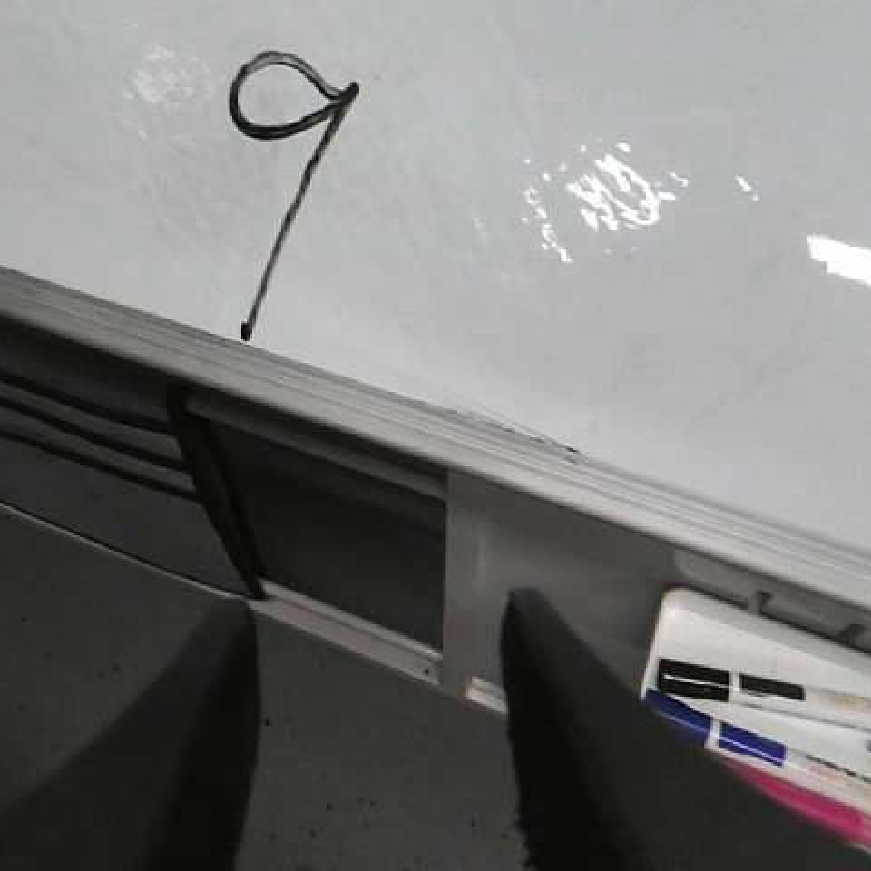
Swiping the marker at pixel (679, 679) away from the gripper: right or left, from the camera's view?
Right.
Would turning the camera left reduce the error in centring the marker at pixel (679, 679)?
No.
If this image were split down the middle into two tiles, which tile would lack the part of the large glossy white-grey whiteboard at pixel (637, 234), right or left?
Left.
